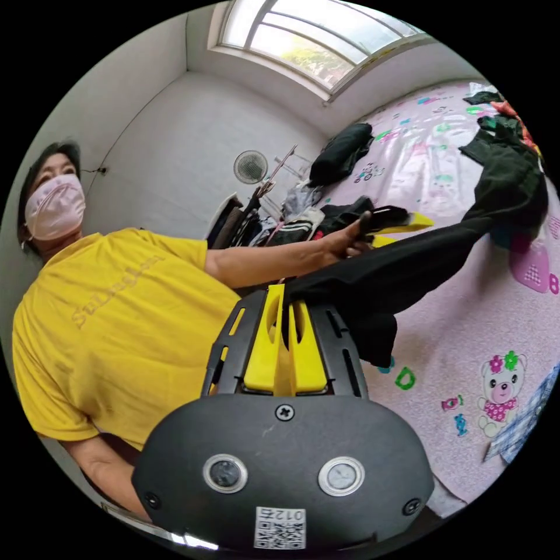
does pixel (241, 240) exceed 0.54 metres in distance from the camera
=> Yes
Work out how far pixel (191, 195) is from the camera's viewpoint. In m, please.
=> 1.582 metres
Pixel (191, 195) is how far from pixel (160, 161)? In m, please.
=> 0.673 metres
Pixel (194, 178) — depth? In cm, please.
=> 153.2 centimetres
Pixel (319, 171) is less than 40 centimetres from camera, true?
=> No
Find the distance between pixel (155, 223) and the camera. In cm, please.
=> 153.3 centimetres
